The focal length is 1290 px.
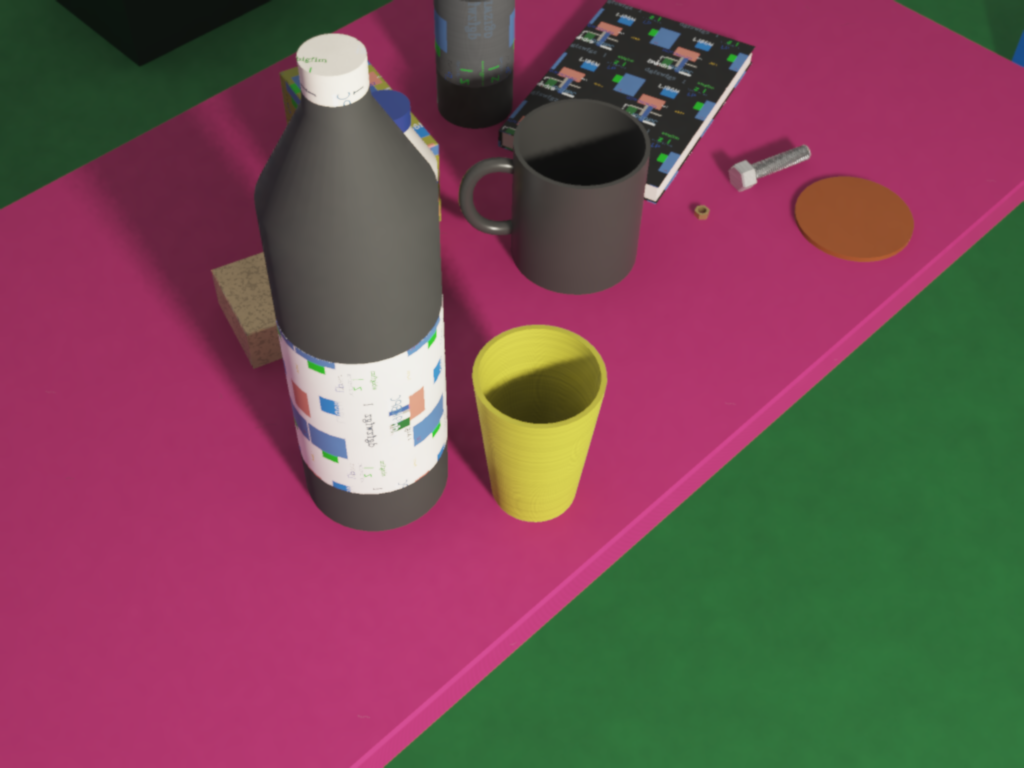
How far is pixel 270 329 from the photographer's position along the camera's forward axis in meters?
0.83

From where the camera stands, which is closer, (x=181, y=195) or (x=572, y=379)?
(x=572, y=379)

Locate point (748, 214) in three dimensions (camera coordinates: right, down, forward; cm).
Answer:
(17.4, -12.5, 94.9)

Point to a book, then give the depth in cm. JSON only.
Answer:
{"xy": [645, 81], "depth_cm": 102.0}

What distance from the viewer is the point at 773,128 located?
1012 millimetres

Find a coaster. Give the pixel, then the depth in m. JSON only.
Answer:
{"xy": [854, 219], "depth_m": 0.942}

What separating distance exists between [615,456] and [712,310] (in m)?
0.14

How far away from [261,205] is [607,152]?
1.178 ft

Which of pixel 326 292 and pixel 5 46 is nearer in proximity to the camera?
pixel 326 292

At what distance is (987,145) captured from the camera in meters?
1.00

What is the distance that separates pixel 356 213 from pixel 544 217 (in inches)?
11.10

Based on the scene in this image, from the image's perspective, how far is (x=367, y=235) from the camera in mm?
588

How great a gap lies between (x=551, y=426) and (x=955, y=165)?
478mm

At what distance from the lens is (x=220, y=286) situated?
2.783ft

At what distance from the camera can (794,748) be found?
1514 millimetres

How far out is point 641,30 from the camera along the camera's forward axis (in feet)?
3.48

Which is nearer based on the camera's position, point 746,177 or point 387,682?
point 387,682

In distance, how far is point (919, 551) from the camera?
1689 mm

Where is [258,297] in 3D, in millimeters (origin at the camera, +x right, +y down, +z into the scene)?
(-166, -57, 842)
